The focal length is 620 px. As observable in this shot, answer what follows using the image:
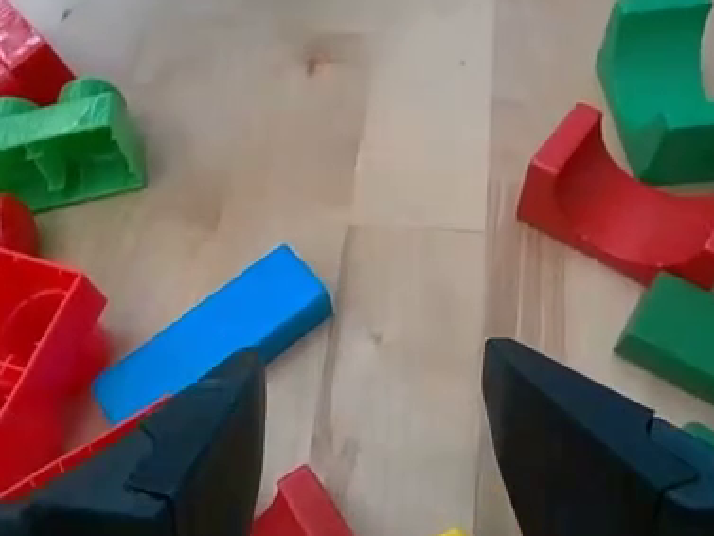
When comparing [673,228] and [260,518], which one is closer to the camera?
[260,518]

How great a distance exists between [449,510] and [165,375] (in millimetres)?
88

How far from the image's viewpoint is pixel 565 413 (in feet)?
0.255

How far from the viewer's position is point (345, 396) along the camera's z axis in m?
0.183

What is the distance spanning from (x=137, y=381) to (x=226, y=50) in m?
0.156

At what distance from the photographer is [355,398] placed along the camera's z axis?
7.19 inches

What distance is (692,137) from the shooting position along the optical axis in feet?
0.632

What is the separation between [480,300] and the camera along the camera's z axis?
0.642ft

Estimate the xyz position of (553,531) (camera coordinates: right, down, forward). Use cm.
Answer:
(2.5, 3.4, 8.1)

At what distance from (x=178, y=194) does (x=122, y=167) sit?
0.025 m

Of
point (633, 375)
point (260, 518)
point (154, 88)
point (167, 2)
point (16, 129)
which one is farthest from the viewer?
point (167, 2)

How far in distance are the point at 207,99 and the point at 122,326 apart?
10.4 centimetres

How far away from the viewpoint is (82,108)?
21.0cm

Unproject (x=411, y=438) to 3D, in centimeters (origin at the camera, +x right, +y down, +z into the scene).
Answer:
(1.5, 4.9, 17.6)

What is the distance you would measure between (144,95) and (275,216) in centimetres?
8.9

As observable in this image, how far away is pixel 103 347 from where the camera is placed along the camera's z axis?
18.9 centimetres

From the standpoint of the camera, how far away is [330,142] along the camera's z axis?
23.3cm

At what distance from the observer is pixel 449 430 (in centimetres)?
17.6

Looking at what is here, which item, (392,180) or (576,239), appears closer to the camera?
(576,239)

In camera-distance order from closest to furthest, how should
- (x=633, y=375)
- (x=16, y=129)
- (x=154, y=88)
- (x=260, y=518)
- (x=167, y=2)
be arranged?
(x=260, y=518)
(x=633, y=375)
(x=16, y=129)
(x=154, y=88)
(x=167, y=2)

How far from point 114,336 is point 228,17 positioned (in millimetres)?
157

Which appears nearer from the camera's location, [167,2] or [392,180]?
[392,180]

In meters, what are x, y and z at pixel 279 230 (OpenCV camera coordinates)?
(-0.028, -0.013, 0.215)
